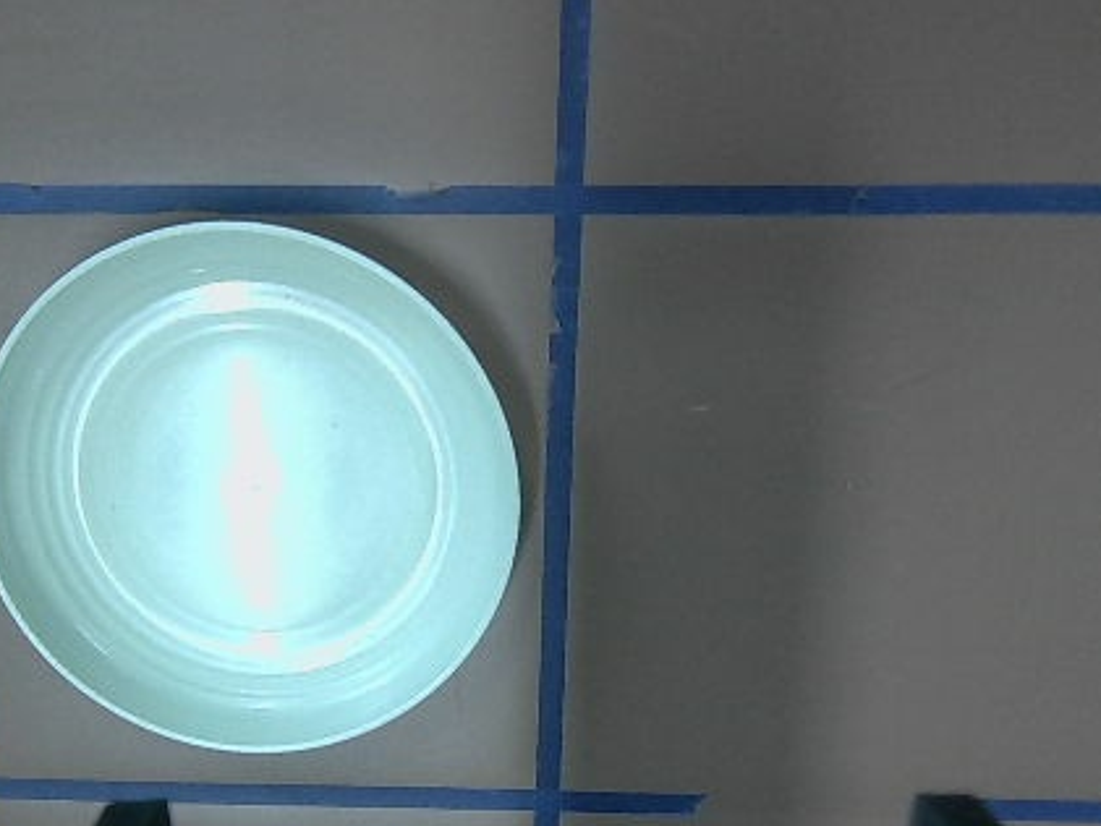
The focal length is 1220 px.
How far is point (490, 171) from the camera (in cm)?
42.2
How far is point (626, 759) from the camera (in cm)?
48.9
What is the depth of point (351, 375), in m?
0.438
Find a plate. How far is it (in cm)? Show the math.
Pixel: (247, 495)
Edges: (48, 291), (440, 683)
Apparent size = √((440 − 48)² + (683 − 291)²) = 554 px
True size ≈ 19.7 cm
Depth = focal length × true size ÷ apparent size = 1220 × 19.7 ÷ 554 = 43.4 cm
